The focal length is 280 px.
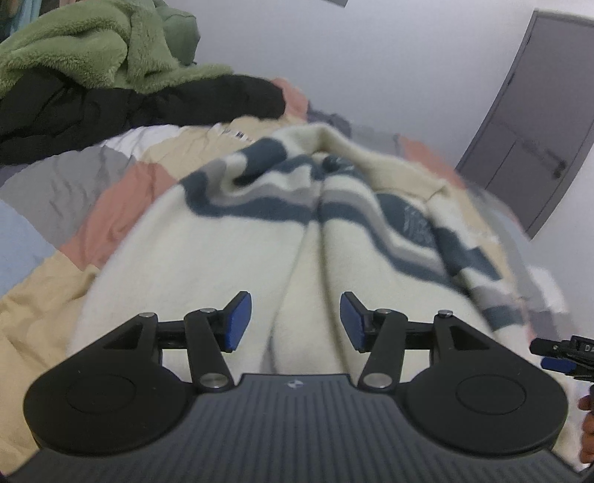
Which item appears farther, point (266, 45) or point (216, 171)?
point (266, 45)

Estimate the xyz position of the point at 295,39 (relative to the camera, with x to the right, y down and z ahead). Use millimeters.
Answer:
(-39, -1232, 1414)

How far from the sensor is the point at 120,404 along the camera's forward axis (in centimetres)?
4.4

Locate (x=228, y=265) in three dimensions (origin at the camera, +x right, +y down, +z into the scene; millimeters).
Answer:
(-61, 23, 226)

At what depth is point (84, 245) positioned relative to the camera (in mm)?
214

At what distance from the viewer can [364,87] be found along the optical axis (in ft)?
5.260

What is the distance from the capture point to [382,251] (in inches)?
12.35

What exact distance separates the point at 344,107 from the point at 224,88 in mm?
1357

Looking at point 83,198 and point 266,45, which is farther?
point 266,45

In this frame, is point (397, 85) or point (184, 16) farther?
point (397, 85)

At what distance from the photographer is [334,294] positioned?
24.3 centimetres

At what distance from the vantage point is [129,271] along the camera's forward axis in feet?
0.584

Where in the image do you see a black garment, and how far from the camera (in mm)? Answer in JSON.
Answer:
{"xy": [123, 112], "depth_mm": 367}

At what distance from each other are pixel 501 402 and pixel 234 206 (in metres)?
0.280

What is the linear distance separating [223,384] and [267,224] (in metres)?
0.216

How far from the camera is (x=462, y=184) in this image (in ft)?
2.582

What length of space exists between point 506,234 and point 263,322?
0.767 m

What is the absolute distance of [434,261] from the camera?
37.1cm
